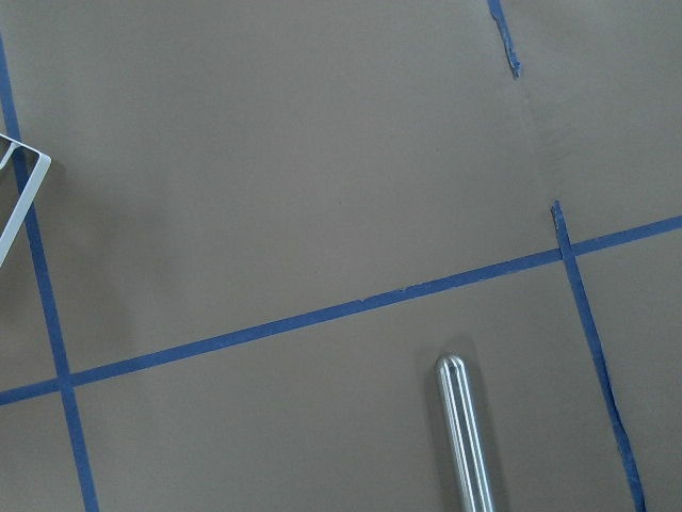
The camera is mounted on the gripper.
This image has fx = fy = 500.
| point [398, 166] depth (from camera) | 39.3 centimeters. |
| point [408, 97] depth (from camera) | 39.8 centimeters. |
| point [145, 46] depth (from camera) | 39.8 centimeters. |
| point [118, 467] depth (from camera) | 37.1 centimeters. |
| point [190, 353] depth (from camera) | 37.9 centimeters. |
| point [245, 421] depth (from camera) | 37.5 centimeters. |
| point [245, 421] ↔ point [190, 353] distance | 6.7 centimeters. |
